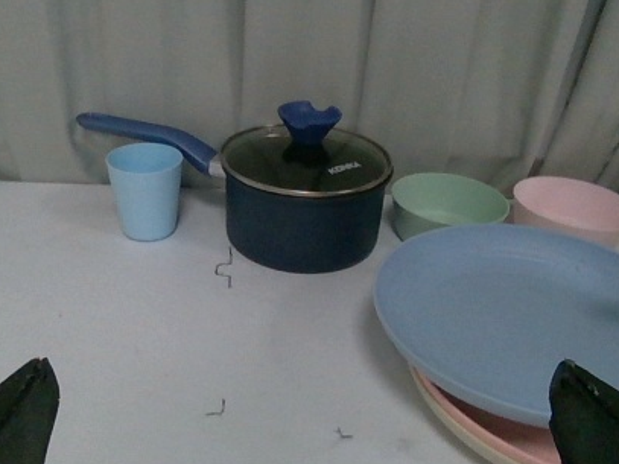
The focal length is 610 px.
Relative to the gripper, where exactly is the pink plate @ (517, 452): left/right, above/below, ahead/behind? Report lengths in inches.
right: 6.3 / down: 8.8 / forward: 6.7
